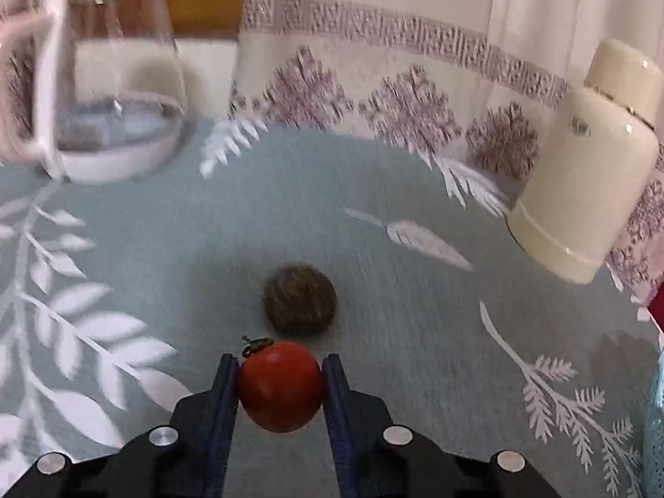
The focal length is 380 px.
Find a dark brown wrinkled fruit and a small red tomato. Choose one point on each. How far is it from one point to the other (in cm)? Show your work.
Dark brown wrinkled fruit: pixel (299, 295), depth ≈ 19.9 cm
Small red tomato: pixel (279, 383), depth ≈ 10.8 cm
Gap across the image ≈ 2.4 cm
Depth gap = 19.9 - 10.8 = 9.1 cm
Straight-line distance = sqrt(gap across the image^2 + depth gap^2) = sqrt(2.4^2 + 9.1^2) = 9.4 cm
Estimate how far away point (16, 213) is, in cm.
24.8
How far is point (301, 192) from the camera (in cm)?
32.1
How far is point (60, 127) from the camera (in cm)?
27.5
